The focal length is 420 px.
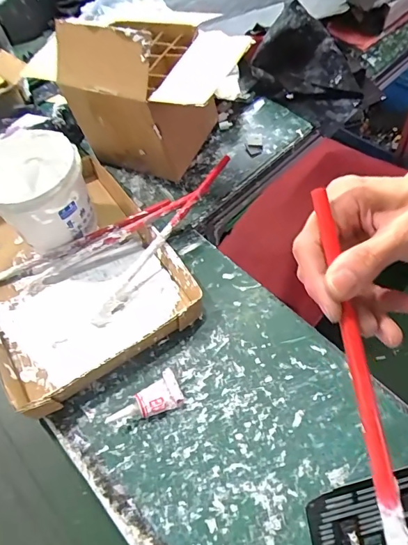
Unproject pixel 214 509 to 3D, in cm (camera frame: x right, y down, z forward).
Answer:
(1.0, 22.4, 40.0)

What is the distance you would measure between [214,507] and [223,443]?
0.058 metres

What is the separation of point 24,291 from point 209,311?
234 millimetres

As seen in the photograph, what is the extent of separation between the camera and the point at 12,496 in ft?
1.411

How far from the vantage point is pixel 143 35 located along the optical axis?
0.445 m

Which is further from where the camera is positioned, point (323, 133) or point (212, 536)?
point (323, 133)

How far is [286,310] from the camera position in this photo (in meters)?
0.499

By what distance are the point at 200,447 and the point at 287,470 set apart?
0.088 meters

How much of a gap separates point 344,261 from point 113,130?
0.420 m

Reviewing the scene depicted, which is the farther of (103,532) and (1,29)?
(1,29)

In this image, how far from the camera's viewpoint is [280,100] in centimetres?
66.9

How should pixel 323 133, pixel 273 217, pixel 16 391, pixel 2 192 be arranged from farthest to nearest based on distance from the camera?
1. pixel 273 217
2. pixel 323 133
3. pixel 2 192
4. pixel 16 391

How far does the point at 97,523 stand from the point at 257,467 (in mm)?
164

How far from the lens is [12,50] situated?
2.314 ft

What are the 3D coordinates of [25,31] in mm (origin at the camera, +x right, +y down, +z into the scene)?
(-332, -448, 787)

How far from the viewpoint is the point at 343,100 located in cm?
64.4

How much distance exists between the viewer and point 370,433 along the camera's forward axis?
0.765 feet

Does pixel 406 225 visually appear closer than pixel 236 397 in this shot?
Yes

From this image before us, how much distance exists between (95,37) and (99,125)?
0.389 feet

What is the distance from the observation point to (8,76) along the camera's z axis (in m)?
0.665

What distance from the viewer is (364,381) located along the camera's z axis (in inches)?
9.25

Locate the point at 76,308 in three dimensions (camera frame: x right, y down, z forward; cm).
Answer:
(-15.3, 4.3, 51.1)

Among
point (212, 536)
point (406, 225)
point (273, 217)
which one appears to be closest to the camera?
point (406, 225)
